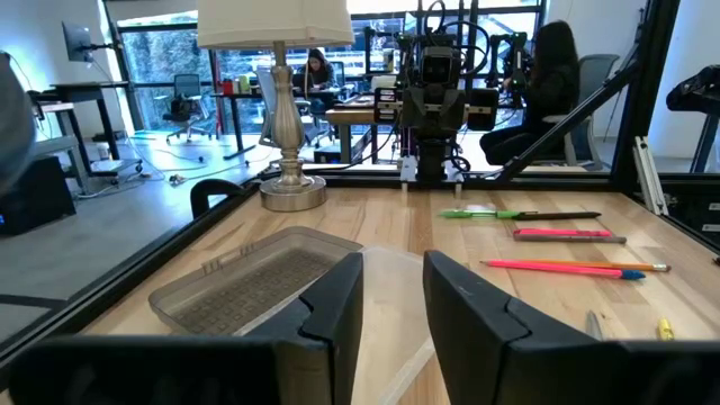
Centering the tool tip on the yellow pen at (666, 327) calls for a sideways translation of 274 mm right.
To be aimed dead at the yellow pen at (666, 327), I should move in my camera view down.
The forward offset of the yellow pen at (666, 327) from the gripper's fingertips along the tool axis is 183 mm.
